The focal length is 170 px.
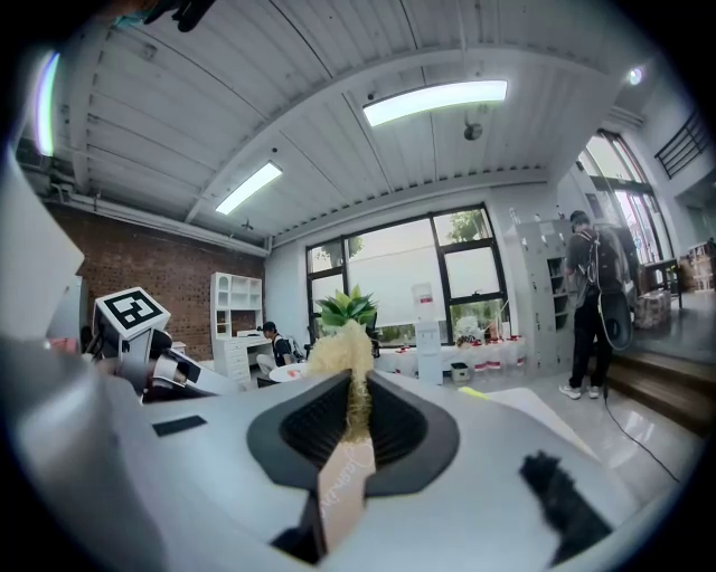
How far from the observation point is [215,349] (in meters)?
2.289

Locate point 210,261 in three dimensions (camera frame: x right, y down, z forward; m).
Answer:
(-2.831, -0.490, 2.549)

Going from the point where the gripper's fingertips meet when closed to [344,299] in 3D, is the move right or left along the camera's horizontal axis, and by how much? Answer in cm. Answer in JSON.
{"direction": "left", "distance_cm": 3.7}

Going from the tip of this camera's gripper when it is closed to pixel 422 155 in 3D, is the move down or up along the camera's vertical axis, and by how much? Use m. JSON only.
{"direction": "up", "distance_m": 1.782}

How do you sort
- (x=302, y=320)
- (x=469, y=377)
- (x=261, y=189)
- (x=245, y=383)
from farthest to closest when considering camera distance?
(x=302, y=320), (x=245, y=383), (x=261, y=189), (x=469, y=377)

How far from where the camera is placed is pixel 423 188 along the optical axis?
235.7 centimetres

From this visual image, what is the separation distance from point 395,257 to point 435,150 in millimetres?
1745

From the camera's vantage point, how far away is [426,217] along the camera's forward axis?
269.7 cm

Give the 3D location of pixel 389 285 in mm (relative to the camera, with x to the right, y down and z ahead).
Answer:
(499, -41, 2871)

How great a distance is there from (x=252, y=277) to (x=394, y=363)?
131.43 inches

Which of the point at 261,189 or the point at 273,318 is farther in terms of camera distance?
the point at 273,318

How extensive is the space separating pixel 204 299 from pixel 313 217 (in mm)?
2561

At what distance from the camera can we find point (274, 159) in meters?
1.631

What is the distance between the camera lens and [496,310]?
7.047 ft

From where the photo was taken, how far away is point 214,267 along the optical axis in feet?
8.536

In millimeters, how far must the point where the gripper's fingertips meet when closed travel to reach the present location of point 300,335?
3392

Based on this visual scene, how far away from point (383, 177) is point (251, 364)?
13.661ft

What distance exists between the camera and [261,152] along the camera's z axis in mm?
1481

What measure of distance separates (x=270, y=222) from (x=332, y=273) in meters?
1.628

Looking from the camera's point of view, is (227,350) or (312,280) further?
(312,280)

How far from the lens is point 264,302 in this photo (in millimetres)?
3571

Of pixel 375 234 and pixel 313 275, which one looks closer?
pixel 375 234

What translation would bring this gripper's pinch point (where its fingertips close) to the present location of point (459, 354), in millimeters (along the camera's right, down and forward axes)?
(1271, 809, 1803)

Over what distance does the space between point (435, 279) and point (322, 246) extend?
233.2 cm

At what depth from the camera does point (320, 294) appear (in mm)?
3407

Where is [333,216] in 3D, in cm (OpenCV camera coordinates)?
(-49.9, -133.1, 296.1)

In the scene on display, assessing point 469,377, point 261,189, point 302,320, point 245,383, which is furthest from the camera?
point 302,320
